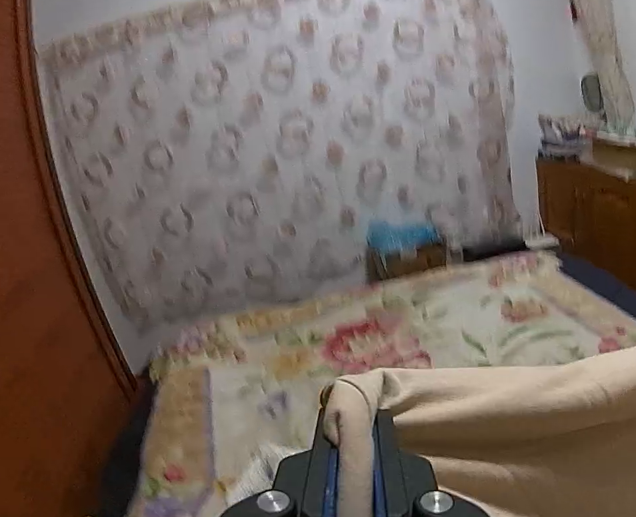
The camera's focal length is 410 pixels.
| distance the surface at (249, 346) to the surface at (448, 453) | 108.9cm |
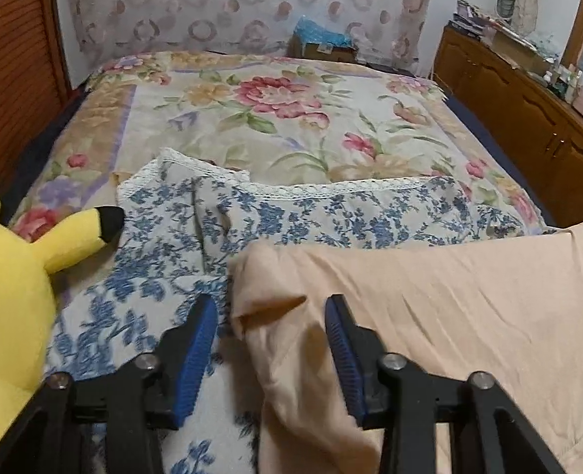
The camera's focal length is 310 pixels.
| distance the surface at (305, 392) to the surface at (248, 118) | 74.9cm |
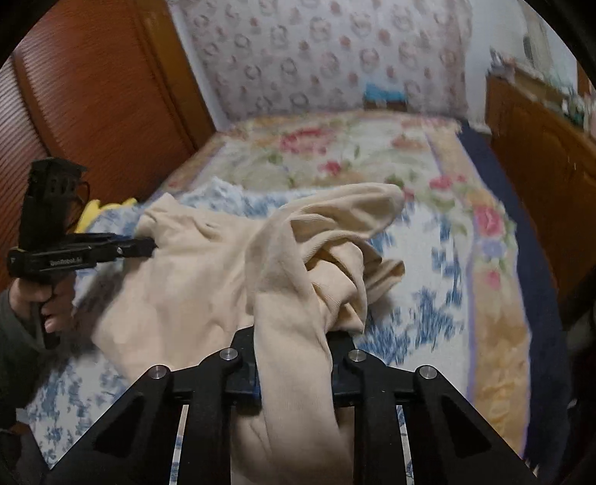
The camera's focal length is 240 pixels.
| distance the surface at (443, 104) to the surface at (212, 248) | 196.1cm |
